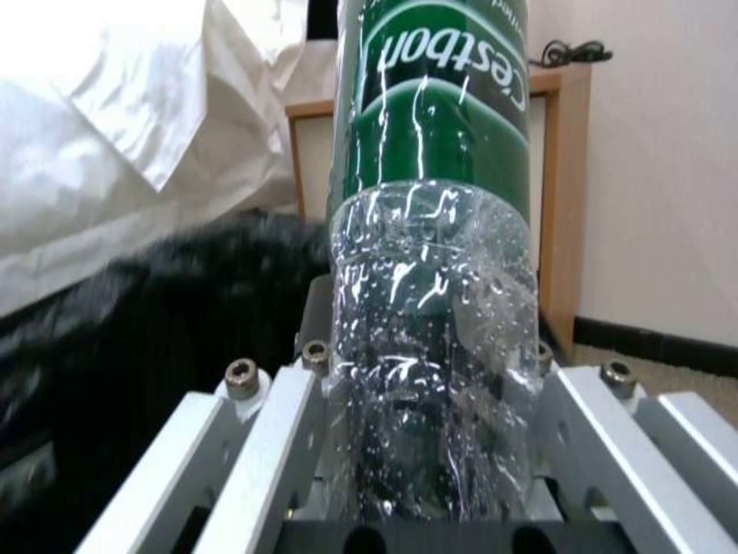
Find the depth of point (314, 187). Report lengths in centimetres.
58.6 cm

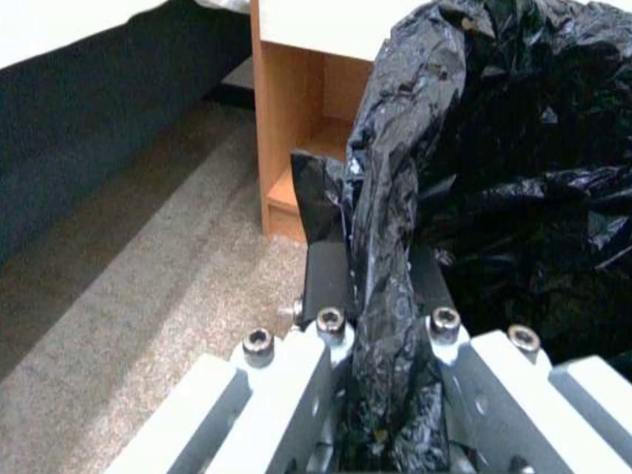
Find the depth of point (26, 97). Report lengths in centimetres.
35.0 cm

